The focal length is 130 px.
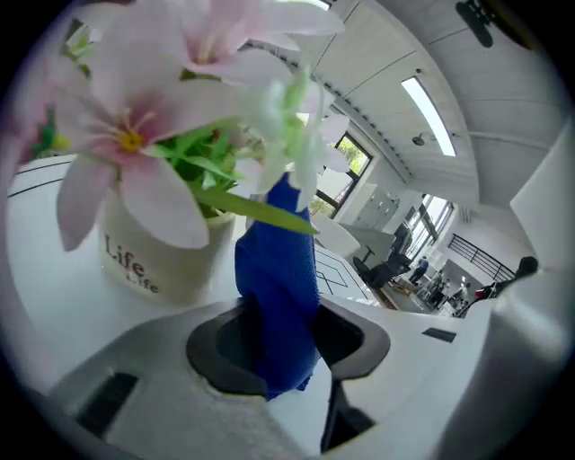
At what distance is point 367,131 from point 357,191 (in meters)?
1.323

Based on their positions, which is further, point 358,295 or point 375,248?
point 375,248

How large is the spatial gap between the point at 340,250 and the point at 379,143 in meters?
3.109

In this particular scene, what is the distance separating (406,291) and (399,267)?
2.085 meters

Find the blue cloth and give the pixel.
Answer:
(281, 270)

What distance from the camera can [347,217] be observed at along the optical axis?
9.360 feet

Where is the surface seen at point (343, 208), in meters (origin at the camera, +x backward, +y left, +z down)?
(-3.097, -1.347, -0.464)

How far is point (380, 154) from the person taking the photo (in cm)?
251.1

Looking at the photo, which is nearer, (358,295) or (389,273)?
(358,295)

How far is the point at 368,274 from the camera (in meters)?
1.976

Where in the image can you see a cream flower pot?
(150, 257)

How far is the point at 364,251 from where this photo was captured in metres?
2.394

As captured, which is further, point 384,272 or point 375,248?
point 375,248

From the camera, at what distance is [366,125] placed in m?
2.137

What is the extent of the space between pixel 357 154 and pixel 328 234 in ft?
9.907

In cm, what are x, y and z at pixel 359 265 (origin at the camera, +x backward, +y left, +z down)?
(-205.7, -120.2, 62.3)

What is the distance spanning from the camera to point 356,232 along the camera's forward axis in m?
2.454

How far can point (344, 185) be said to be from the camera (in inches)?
119.71

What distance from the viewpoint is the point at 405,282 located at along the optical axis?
271.6cm
